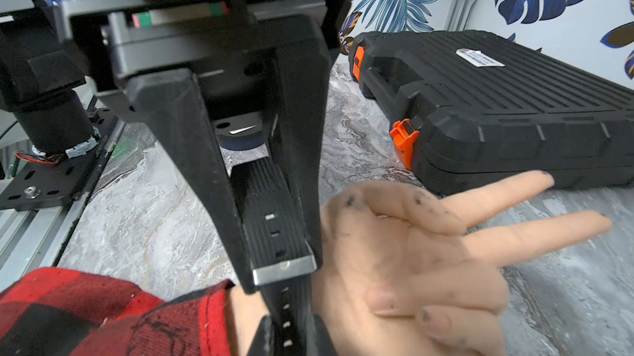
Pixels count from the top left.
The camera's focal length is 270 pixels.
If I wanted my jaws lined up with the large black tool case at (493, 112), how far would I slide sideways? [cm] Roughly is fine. right 20
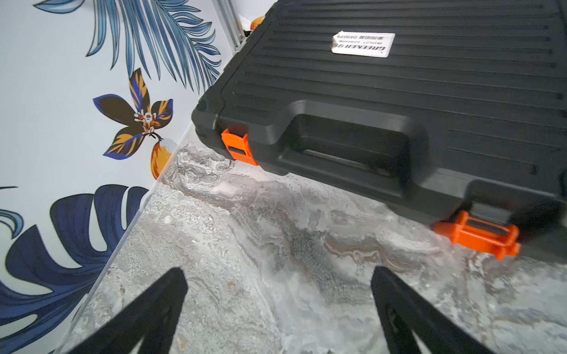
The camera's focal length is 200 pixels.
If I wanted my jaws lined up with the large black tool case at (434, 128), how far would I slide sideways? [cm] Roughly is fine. right 12
